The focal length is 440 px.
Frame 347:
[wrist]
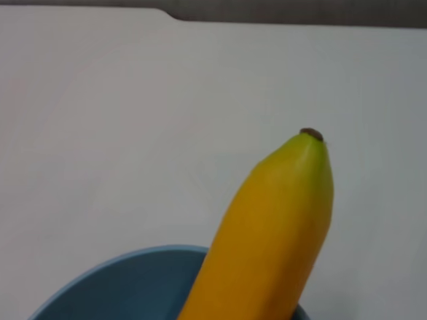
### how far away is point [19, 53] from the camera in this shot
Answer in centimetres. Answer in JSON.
{"result_cm": 57.2}

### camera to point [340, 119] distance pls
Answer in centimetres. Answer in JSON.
{"result_cm": 35.8}

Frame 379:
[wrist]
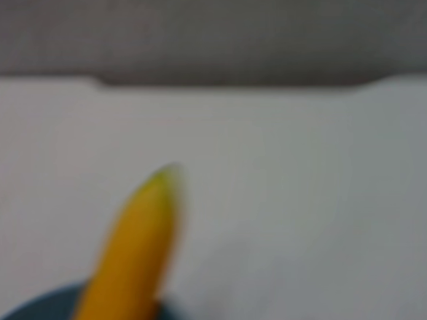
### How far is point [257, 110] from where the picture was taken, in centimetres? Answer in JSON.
{"result_cm": 53.0}

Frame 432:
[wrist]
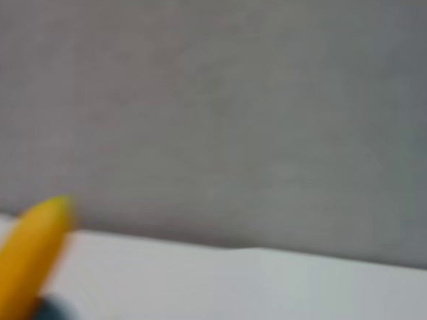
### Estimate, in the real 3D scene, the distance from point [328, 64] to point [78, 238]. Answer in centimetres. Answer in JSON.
{"result_cm": 40.9}

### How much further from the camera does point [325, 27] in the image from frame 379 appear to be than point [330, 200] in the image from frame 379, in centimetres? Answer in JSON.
{"result_cm": 9.3}

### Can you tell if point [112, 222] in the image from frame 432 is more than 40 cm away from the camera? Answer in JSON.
{"result": true}

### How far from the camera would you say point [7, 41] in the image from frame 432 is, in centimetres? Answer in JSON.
{"result_cm": 63.1}

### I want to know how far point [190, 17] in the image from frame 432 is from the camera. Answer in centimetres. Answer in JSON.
{"result_cm": 55.8}

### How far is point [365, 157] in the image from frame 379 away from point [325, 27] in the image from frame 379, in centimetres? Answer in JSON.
{"result_cm": 15.4}

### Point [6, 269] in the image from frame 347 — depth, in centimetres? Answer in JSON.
{"result_cm": 32.8}

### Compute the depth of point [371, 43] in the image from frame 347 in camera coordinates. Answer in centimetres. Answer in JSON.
{"result_cm": 42.0}

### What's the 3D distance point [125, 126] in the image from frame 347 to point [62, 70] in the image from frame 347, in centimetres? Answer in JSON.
{"result_cm": 15.6}

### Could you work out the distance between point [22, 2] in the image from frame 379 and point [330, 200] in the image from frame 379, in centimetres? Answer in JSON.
{"result_cm": 46.3}

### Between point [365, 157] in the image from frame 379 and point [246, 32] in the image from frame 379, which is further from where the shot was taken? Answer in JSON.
{"result": "point [246, 32] in the image from frame 379"}

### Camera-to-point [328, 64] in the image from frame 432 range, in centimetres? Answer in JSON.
{"result_cm": 54.0}

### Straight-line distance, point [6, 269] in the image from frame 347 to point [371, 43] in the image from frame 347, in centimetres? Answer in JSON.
{"result_cm": 36.8}

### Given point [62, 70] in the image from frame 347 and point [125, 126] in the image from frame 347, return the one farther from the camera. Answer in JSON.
{"result": "point [62, 70] in the image from frame 347"}

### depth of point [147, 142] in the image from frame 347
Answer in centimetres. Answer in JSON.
{"result_cm": 39.3}

